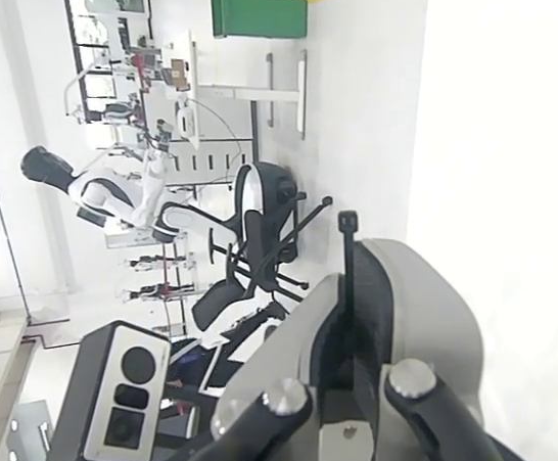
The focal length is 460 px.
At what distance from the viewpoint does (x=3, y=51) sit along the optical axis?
6.28 metres

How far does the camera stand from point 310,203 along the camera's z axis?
2.71 metres

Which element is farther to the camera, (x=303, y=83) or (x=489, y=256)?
(x=303, y=83)

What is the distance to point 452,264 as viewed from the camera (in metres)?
0.41

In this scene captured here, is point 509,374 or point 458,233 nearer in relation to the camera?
point 509,374

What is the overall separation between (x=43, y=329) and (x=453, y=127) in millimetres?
7267

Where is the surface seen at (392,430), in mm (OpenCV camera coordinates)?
(22, 39, 82)

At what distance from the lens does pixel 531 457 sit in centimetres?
32.3

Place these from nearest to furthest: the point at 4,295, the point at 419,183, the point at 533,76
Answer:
1. the point at 533,76
2. the point at 419,183
3. the point at 4,295

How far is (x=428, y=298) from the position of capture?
9.9 centimetres

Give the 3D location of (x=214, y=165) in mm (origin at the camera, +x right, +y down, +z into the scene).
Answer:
(-453, -477, 3685)

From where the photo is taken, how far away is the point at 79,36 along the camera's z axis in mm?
6326

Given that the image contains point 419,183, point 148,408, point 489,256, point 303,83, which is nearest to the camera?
point 148,408

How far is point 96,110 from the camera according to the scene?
6.29 metres

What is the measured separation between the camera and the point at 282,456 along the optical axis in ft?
0.26

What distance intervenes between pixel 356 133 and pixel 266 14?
886mm

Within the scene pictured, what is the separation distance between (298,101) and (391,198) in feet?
3.72

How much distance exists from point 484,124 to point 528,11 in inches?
3.30

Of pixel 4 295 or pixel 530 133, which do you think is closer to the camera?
pixel 530 133

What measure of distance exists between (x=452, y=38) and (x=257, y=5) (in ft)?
7.57

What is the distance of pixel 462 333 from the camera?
0.09 meters

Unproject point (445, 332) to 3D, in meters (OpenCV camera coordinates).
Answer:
(0.036, 0.022, 0.093)

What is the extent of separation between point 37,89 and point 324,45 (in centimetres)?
521.5
